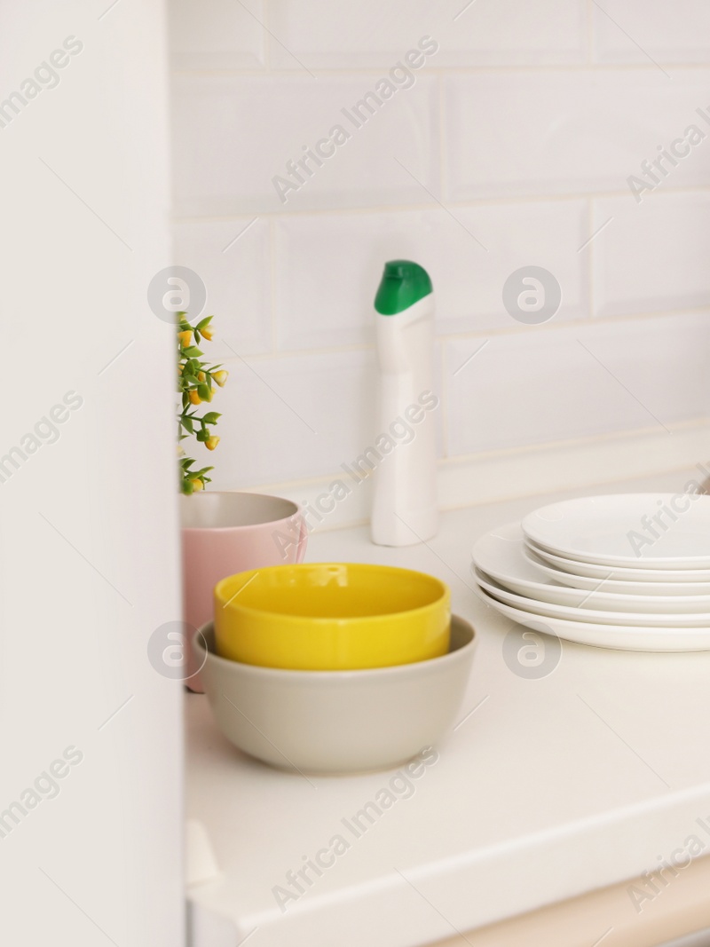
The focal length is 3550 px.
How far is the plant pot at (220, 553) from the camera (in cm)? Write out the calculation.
Edge pixels: (197, 492), (202, 691)
Physical size ~ 13.4 cm
Size in pixels = sqrt((202 - 197)**2 + (691 - 492)**2) = 199 px
Depth = focal length * physical size / size in pixels = 3550 * 13.4 / 199 = 239.0 cm
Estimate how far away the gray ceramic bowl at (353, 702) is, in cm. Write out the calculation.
Edge pixels: (203, 688), (468, 681)
Physical size ~ 16.8 cm
Size in pixels = sqrt((468 - 203)**2 + (688 - 681)**2) = 265 px
Depth = focal length * physical size / size in pixels = 3550 * 16.8 / 265 = 225.1 cm
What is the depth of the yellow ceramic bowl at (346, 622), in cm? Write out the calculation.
Edge pixels: (214, 616), (450, 616)
Physical size ~ 15.1 cm
Size in pixels = 450 - 214 = 236 px
Depth = focal length * physical size / size in pixels = 3550 * 15.1 / 236 = 227.1 cm
